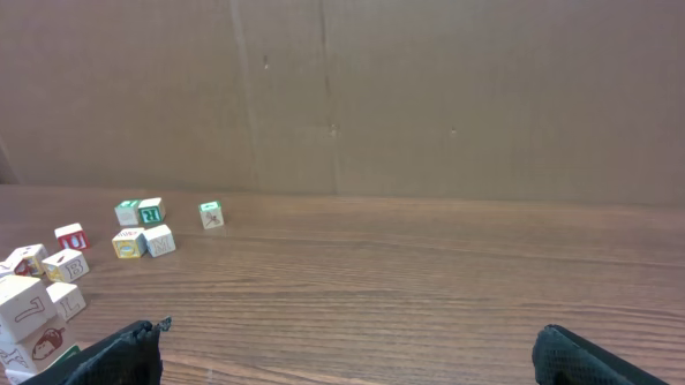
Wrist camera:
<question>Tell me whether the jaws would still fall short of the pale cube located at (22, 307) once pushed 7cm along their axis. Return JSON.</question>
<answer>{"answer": true}</answer>
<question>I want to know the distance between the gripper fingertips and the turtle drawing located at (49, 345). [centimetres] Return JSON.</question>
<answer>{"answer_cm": 32.8}</answer>
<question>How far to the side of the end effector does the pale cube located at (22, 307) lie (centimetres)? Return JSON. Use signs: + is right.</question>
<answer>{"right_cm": -24.8}</answer>
